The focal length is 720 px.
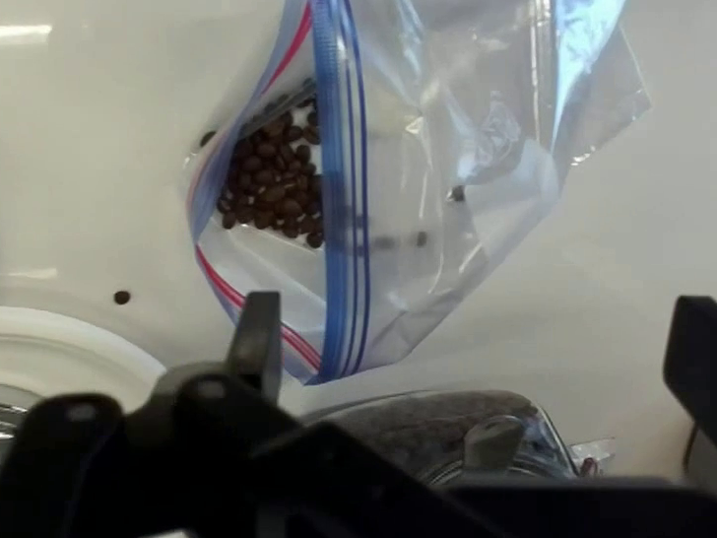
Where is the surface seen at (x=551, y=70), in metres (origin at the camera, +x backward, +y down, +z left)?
(-0.281, -0.077, -0.075)

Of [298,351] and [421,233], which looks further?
[298,351]

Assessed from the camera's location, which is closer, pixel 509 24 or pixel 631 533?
pixel 631 533

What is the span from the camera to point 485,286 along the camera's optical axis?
0.448 meters

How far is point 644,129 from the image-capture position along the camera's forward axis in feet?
1.426

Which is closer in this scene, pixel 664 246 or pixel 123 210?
pixel 123 210

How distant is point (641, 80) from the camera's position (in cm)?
41.7

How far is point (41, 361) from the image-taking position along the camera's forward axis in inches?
14.46

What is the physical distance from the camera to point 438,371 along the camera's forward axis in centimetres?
46.6

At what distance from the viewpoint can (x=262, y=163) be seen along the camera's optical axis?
0.359m

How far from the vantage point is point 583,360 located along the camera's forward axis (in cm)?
50.2

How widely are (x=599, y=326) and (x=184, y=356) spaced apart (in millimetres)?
275

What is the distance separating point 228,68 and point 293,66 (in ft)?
0.101

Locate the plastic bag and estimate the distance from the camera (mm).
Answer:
(470,84), 301 mm

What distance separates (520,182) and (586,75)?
5.1 cm

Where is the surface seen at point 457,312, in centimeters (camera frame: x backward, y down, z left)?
(-44.9, 2.7, -6.1)

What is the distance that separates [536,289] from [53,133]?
0.971 feet

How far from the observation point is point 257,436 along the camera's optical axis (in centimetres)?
10.1
